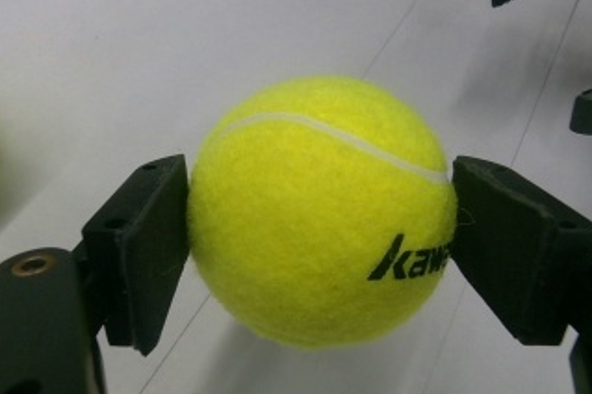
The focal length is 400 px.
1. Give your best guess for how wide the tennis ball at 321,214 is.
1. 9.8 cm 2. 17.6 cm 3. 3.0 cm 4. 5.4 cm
4. 5.4 cm
